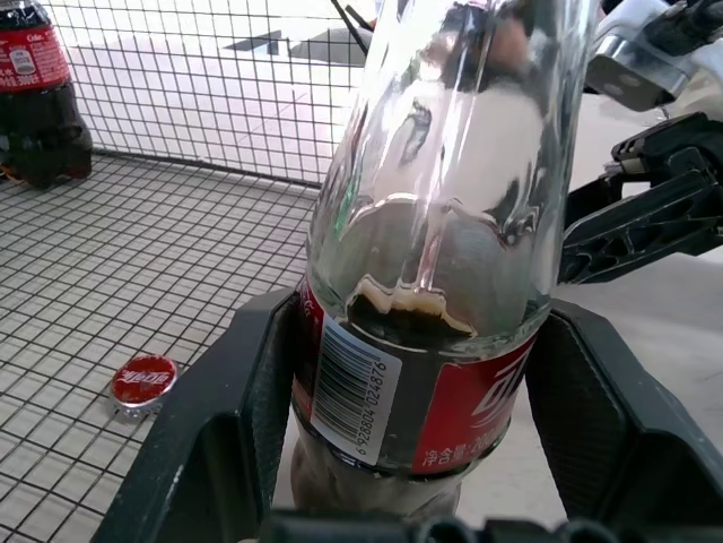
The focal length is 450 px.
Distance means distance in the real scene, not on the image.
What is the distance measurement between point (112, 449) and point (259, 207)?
173mm

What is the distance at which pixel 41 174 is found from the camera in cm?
30.0

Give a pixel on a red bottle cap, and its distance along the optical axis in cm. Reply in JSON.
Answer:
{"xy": [142, 379], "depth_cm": 18.0}

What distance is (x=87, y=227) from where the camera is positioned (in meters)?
0.280

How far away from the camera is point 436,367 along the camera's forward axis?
0.223 ft

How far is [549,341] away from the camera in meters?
0.083

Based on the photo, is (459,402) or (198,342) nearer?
(459,402)

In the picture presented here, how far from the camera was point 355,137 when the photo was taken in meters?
0.075

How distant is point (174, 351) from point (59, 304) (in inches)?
3.19

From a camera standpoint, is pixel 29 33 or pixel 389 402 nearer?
pixel 389 402

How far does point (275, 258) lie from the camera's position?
25.1cm

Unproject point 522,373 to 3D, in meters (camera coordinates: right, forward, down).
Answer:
(0.029, 0.081, 0.018)

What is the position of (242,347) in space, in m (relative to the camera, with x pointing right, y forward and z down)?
(-0.019, 0.071, 0.012)

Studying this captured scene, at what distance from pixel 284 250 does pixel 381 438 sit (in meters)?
0.191

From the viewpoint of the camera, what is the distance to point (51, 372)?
7.59 inches

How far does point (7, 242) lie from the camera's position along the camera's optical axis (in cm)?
27.1

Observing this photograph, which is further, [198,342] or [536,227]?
[198,342]

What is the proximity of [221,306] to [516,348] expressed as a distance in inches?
6.91
